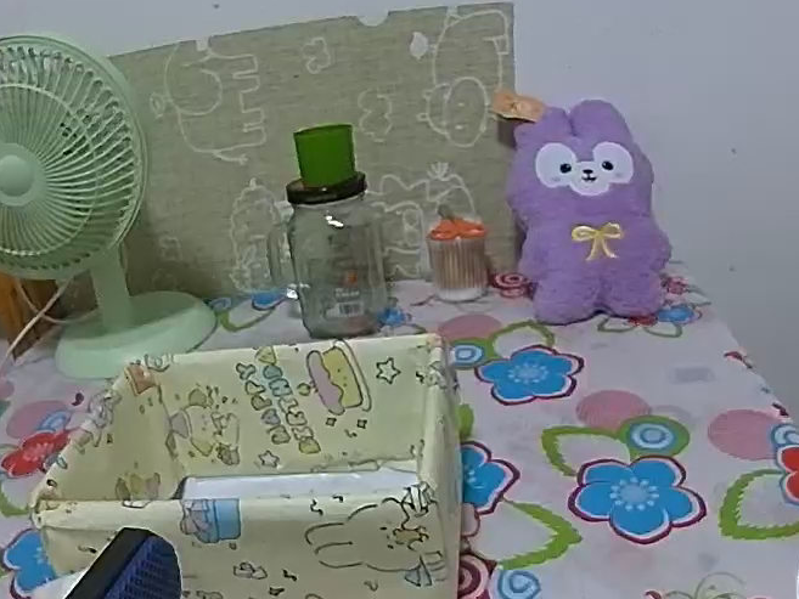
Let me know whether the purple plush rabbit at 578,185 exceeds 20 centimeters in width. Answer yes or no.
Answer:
no
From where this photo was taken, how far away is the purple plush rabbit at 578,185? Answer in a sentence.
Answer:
The distance from the camera to the purple plush rabbit at 578,185 is 663 millimeters.
